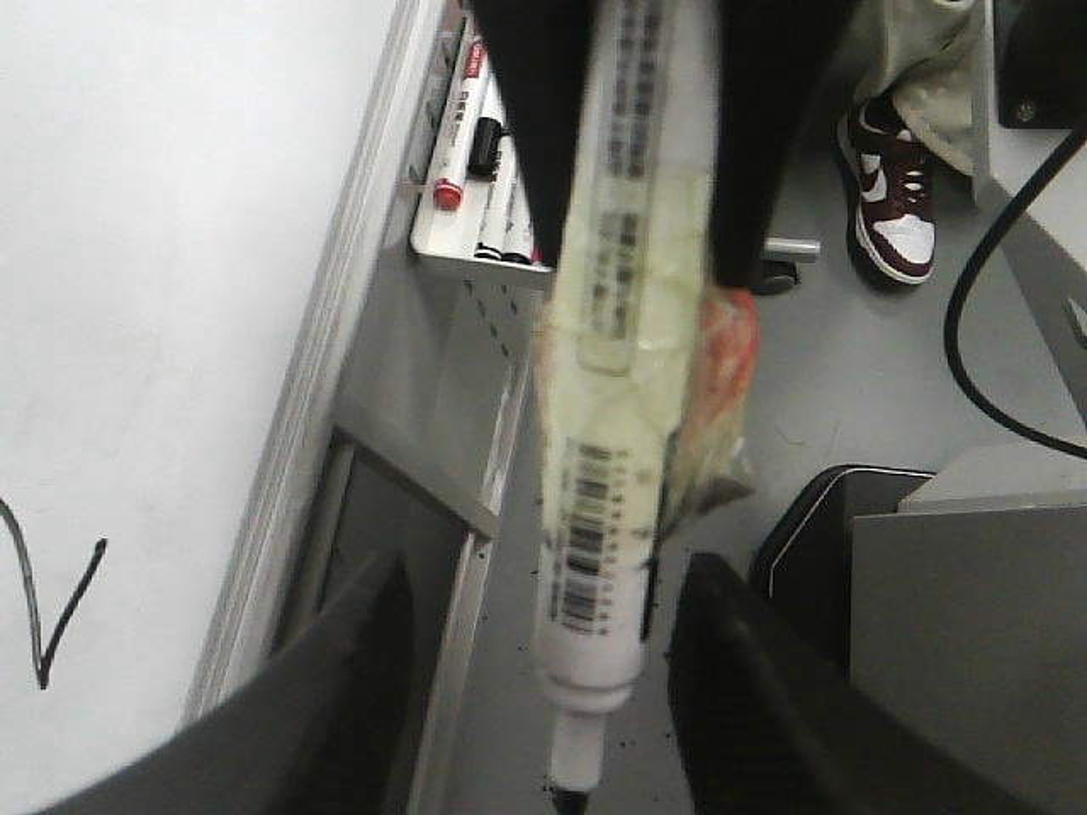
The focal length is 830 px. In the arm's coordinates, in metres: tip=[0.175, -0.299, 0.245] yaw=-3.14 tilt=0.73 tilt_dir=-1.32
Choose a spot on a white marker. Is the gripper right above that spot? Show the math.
White marker: pixel (466, 102)
Going straight down, the gripper lands at: (541, 611)
Offset right in the image ≈ -0.102 m
Offset up in the image ≈ 0.301 m
Image right, in the arm's axes = (cos(yaw), sin(yaw)) = (cos(-3.14), sin(-3.14)) = (-1.000, -0.002)
Image up, in the arm's axes = (-sin(yaw), cos(yaw)) = (0.002, -1.000)
Move = offset right × image right + offset up × image up = -0.102 × (-1.000, -0.002) + 0.301 × (0.002, -1.000) = (0.103, -0.301) m
New position = tip + move = (0.175, -0.299) + (0.103, -0.301) = (0.278, -0.600) m
Length of the move = √(0.103² + (-0.301)²) = 0.318 m
Lined up (within 0.02 m)? 0.318 ≥ 0.02, so no
